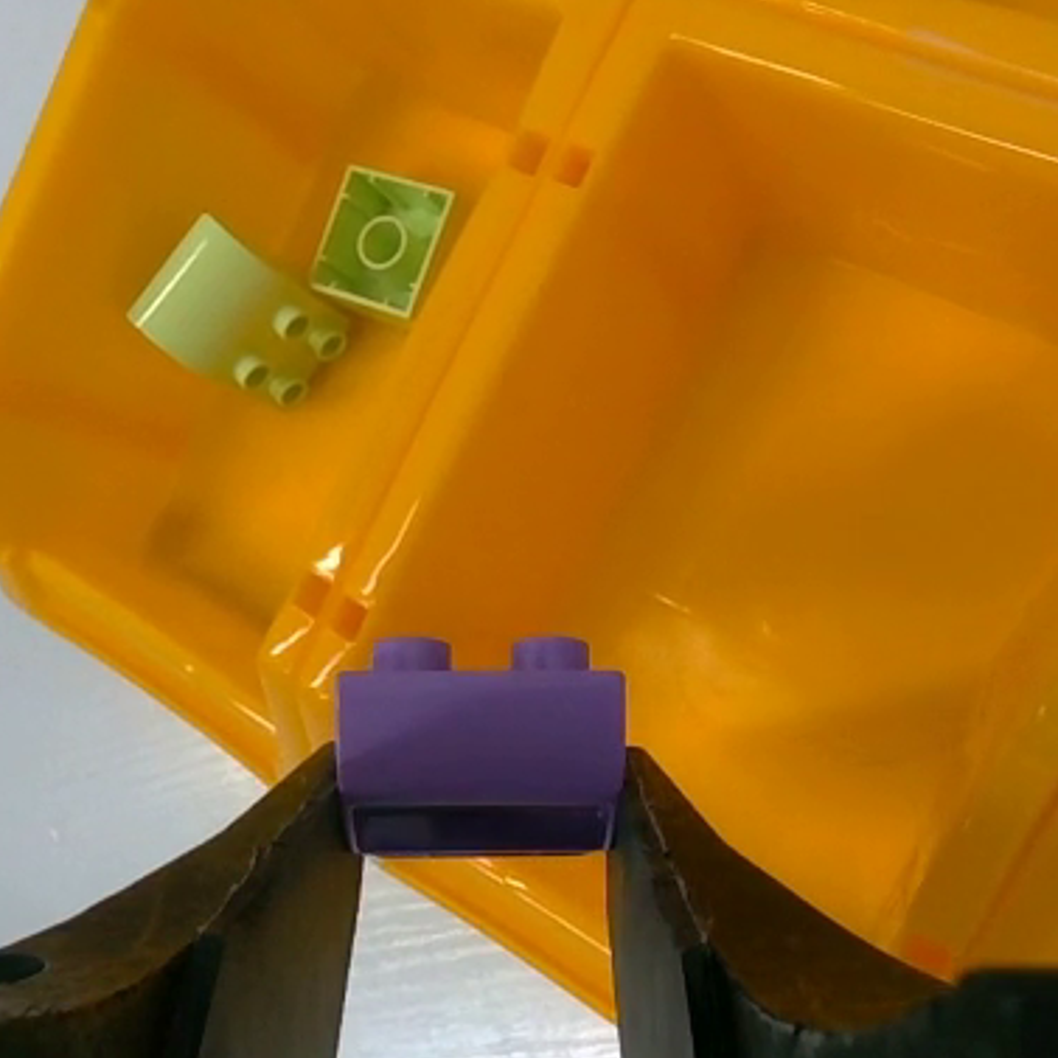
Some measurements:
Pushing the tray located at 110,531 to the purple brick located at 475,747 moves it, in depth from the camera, closer
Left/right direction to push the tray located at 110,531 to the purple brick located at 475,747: right.
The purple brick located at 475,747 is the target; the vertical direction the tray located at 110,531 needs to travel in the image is down.
